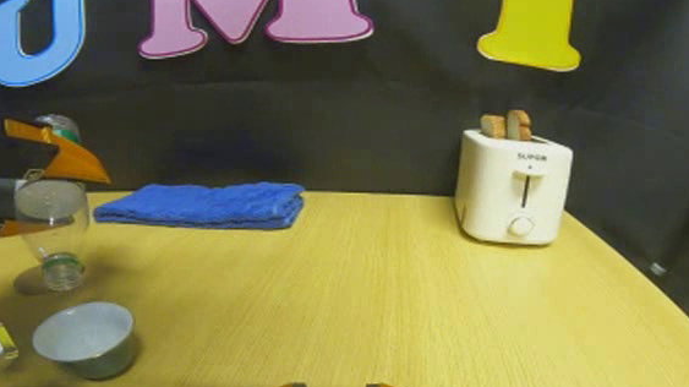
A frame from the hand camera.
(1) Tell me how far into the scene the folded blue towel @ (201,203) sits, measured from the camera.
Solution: 621 mm
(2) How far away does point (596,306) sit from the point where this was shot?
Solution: 351 mm
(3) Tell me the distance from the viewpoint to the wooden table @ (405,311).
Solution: 349 mm
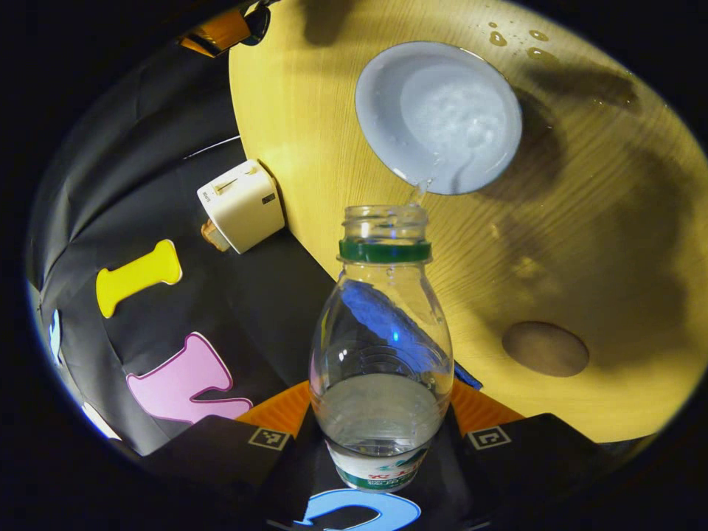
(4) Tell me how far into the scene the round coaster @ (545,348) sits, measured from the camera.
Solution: 157 mm
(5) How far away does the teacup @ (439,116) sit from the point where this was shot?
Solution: 80 mm
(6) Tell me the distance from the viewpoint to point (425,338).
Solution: 75 mm
